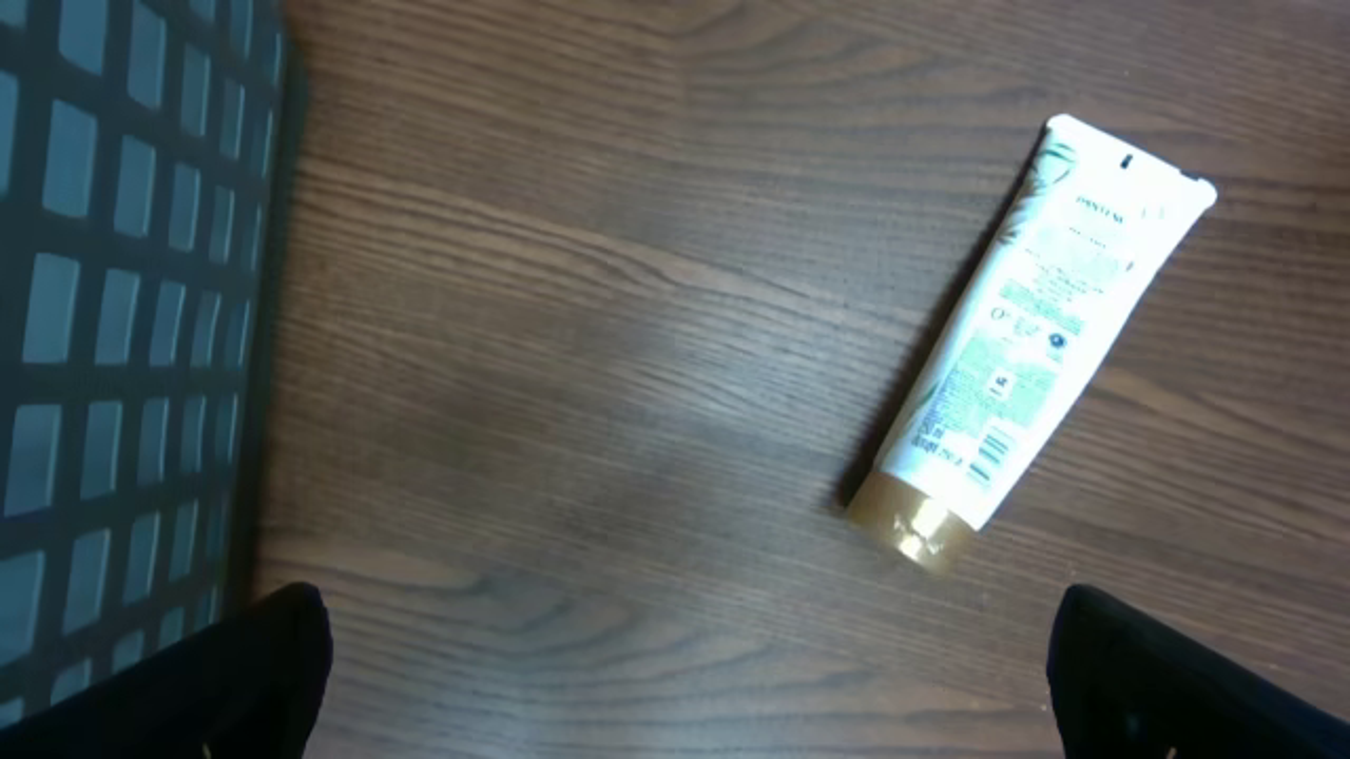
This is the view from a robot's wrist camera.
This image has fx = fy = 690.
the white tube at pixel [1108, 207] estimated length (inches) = 7.9
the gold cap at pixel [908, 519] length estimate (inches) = 1.8
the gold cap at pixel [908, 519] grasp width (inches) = 1.0
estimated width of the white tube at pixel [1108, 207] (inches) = 2.3
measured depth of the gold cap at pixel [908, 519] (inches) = 10.6
